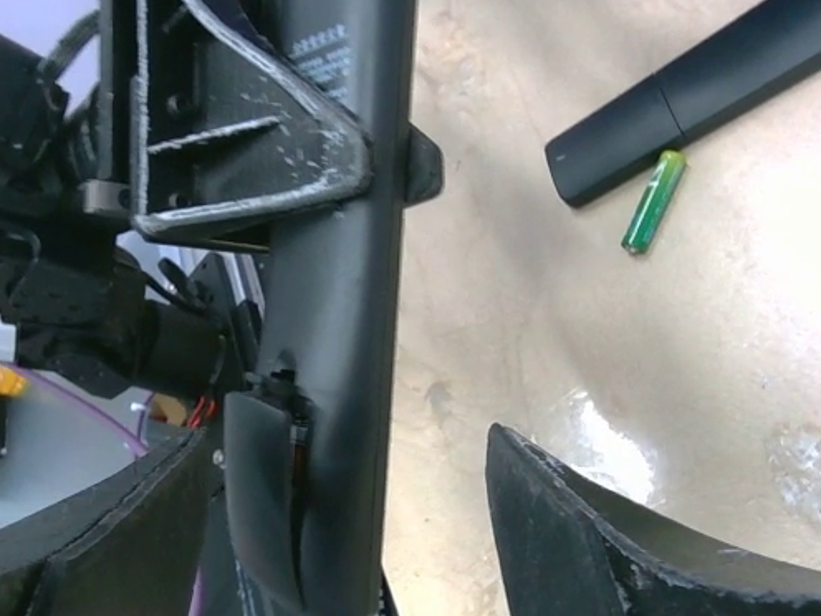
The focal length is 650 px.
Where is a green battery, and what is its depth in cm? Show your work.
Position in the image: (664, 178)
Edge pixels: (631, 254), (677, 153)
Apparent size = √((677 − 631)² + (254 − 153)²) = 111 px
True size ≈ 4.5 cm
Distance from the camera = focal length × true size ÷ apparent size = 650 × 4.5 ÷ 111 = 26.4 cm
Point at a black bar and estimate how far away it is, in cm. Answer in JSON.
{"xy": [811, 24], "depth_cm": 23.9}
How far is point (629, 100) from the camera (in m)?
0.28
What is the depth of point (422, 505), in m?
0.32
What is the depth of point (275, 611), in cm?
37.1
